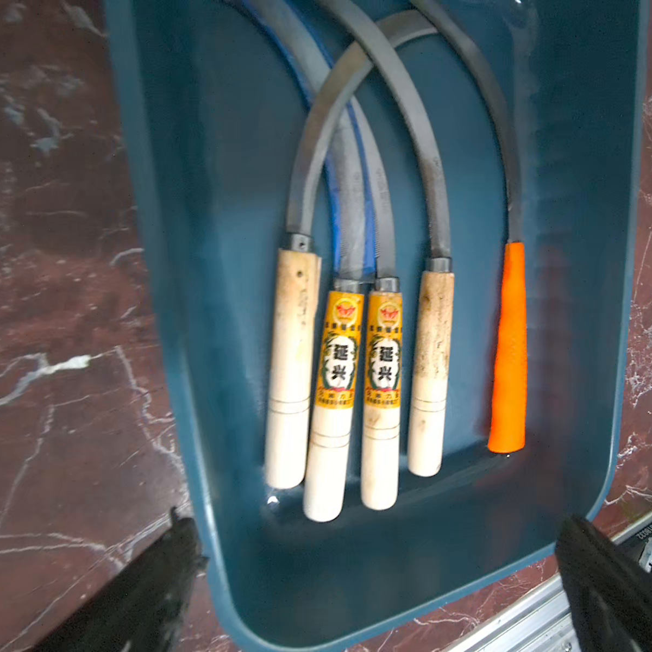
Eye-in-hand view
Seen from the camera, would moving rightward make the gripper's sideways miss of the orange handle worse? No.
Pushing the orange handle from its left side in the image, would it travel toward the middle or the edge of the photo? The edge.
